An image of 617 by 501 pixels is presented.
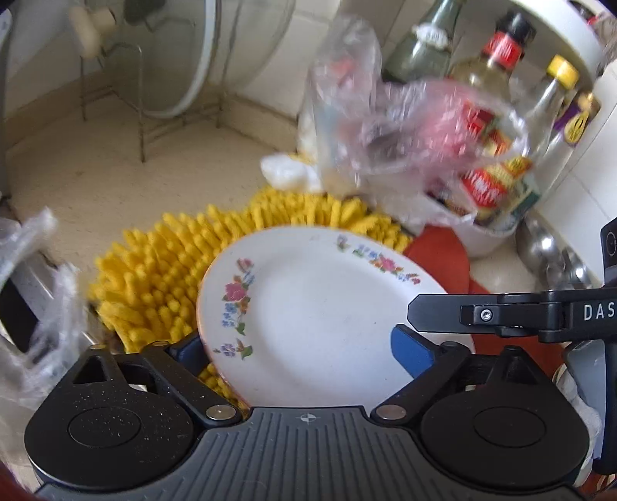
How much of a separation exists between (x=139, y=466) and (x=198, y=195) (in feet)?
0.801

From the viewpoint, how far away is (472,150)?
151mm

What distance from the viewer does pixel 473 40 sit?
0.268m

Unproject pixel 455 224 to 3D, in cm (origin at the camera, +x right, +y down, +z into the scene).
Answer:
(14.7, -3.5, 25.7)

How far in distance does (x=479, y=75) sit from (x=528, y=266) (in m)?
0.330

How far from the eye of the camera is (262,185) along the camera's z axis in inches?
11.15

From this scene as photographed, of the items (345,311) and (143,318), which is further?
(345,311)

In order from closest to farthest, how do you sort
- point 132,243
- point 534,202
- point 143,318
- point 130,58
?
1. point 143,318
2. point 132,243
3. point 130,58
4. point 534,202

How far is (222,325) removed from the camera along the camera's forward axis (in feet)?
0.428

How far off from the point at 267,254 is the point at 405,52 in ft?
0.780

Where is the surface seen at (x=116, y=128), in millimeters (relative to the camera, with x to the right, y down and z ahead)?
(-232, -160, 268)

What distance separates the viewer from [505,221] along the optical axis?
0.977 ft

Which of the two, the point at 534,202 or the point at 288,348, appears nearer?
the point at 288,348

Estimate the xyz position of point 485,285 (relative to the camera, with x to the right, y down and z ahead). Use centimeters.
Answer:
(22.2, 3.2, 30.8)

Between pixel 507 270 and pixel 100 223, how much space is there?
49.6 cm

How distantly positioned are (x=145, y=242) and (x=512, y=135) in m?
0.308

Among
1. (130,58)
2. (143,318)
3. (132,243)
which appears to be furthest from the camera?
(130,58)

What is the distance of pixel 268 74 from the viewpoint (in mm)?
270

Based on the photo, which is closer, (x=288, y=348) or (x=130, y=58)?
(x=288, y=348)

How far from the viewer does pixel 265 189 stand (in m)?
0.277

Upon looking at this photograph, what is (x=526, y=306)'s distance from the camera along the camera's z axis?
0.263ft

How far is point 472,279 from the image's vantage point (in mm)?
299

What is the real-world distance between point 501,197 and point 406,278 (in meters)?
0.160
